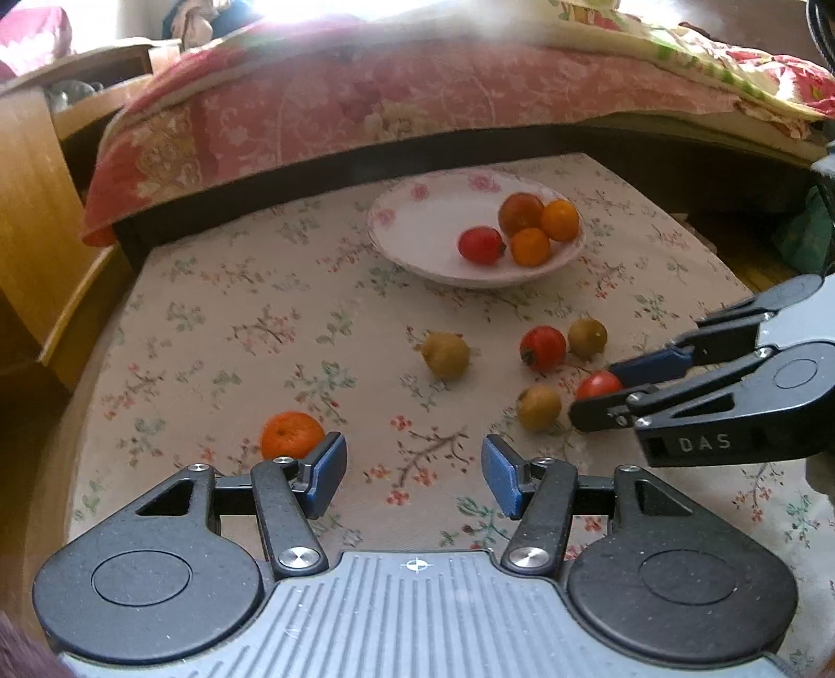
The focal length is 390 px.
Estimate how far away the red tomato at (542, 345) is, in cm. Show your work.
Physical size ≈ 2.7 cm
Edge pixels: (542, 326), (542, 371)
Size in the image = 371 − 326 = 45 px
Depth = focal length × physical size / size in the image = 390 × 2.7 / 45 = 23.4 cm
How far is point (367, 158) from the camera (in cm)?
39.3
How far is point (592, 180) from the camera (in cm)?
41.2
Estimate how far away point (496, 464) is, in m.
0.123
